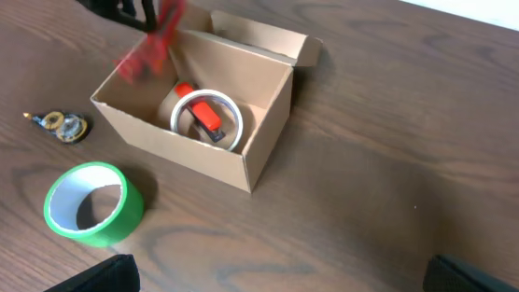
Taking min over x of the image's centre point and the green roll, which would be picked, the centre or the object?
A) the object
B) the centre
A) the object
In a sideways sweep starting at the far right edge of the camera view, does the gripper line up with the green roll before or after its current spot?
A) after
B) before
A) after
